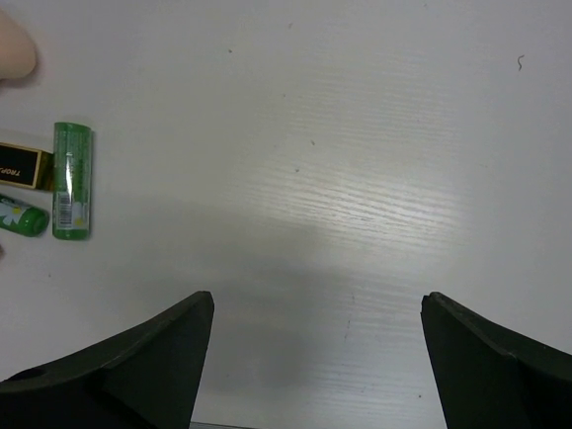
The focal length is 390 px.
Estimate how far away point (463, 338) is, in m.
0.107
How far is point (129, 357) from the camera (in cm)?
8.5
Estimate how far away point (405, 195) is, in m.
0.251
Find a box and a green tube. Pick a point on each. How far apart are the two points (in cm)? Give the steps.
Box: pixel (25, 167), depth ≈ 21.6 cm
Green tube: pixel (73, 137), depth ≈ 22.2 cm
Offset in the image plane ≈ 3.0 cm
Depth offset = 22.2 − 21.6 = 0.6 cm
Total distance = √(offset in the image plane² + depth offset²) = √(3.0² + 0.6²) = 3.1 cm
